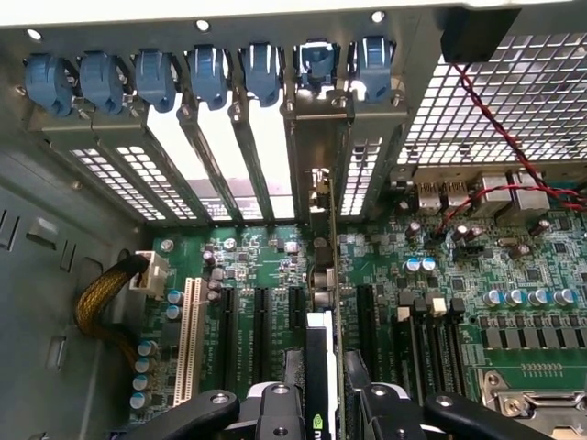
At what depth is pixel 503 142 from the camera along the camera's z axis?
0.621 feet

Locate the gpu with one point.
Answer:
(323,276)

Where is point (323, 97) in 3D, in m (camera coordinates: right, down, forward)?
(0.012, -0.048, 0.137)

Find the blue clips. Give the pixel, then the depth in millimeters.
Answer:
(261, 74), 128 millimeters

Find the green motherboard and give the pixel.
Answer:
(550, 266)

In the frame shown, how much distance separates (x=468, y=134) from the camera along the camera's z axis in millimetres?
182

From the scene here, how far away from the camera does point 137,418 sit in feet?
0.653

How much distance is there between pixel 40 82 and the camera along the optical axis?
0.428 ft

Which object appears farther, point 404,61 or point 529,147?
point 529,147

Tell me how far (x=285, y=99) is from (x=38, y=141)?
10.4 cm

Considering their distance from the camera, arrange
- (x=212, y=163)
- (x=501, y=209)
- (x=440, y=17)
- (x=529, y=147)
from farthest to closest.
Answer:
(x=501, y=209)
(x=529, y=147)
(x=212, y=163)
(x=440, y=17)

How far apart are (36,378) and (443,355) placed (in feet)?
0.652

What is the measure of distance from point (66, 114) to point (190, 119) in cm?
4.8

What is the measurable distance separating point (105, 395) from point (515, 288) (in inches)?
9.53

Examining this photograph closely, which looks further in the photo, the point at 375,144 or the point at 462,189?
the point at 462,189

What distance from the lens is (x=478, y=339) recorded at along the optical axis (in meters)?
0.207

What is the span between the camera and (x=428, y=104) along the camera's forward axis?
0.161m

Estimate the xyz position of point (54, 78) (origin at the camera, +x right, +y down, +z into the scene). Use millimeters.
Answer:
(-87, -53, 130)

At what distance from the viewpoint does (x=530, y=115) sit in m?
0.168

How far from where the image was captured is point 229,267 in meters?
0.231
